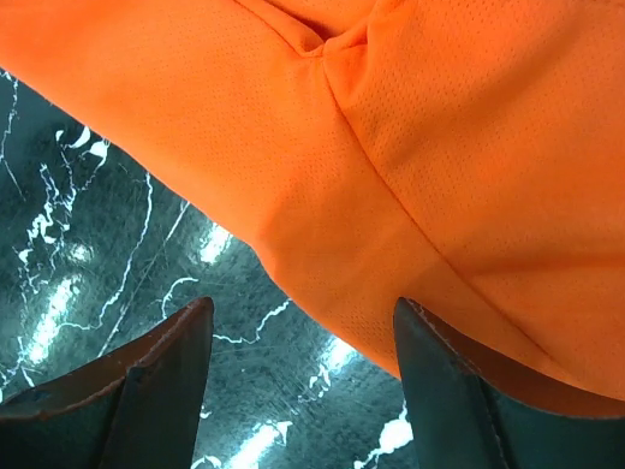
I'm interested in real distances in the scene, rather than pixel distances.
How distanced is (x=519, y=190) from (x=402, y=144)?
0.036 m

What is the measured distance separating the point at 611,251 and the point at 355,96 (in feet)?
0.279

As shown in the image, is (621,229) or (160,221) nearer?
(621,229)

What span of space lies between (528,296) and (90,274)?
19.2cm

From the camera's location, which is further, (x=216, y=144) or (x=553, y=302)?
(x=216, y=144)

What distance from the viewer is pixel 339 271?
0.157 m

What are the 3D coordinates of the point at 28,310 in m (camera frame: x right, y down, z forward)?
(-0.153, 0.041, 0.249)

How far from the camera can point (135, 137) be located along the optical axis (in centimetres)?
17.6

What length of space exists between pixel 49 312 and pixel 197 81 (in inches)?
6.24

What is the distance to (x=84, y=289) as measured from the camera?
0.753ft

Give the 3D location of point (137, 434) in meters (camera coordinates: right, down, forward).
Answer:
(-0.031, 0.036, 0.082)

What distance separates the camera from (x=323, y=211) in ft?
0.497

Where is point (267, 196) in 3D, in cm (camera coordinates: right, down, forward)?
(-1.5, -1.2, 15.6)

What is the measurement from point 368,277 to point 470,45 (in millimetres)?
74

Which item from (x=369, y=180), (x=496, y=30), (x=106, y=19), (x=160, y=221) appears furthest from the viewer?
(x=160, y=221)

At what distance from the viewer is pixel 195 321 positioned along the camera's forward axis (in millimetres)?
125

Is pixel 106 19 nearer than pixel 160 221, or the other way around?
pixel 106 19

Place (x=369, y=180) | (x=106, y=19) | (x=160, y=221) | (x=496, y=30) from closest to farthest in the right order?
(x=496, y=30) → (x=369, y=180) → (x=106, y=19) → (x=160, y=221)

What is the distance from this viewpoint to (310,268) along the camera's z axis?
0.159 m

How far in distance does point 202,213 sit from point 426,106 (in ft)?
0.336

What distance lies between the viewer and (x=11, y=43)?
189 mm

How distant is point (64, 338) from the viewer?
24.3cm

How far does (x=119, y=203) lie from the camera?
20.9cm
